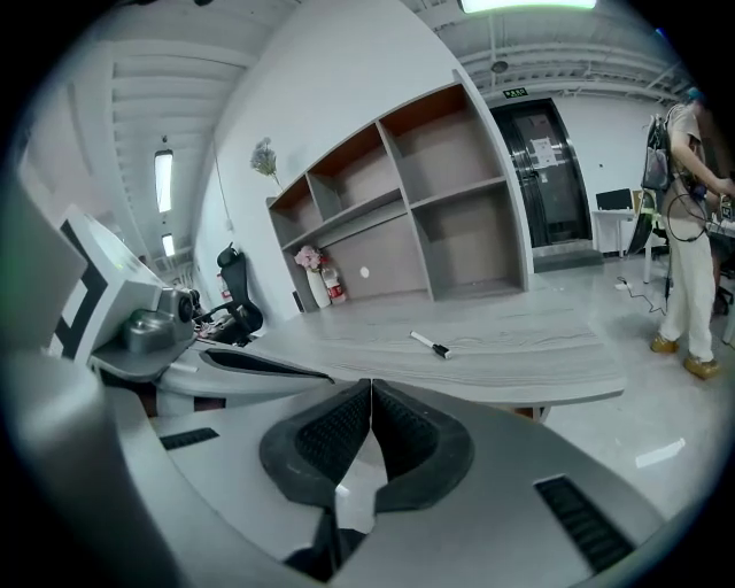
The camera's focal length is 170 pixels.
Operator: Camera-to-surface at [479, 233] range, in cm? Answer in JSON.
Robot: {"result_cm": 46.4}
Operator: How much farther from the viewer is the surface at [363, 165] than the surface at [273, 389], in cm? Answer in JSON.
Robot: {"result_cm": 48.8}
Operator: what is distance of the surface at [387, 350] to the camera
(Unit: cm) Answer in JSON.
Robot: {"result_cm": 32.8}
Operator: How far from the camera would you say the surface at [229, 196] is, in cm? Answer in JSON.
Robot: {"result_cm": 120.8}
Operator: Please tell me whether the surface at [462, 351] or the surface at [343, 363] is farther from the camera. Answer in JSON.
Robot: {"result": "surface at [343, 363]"}
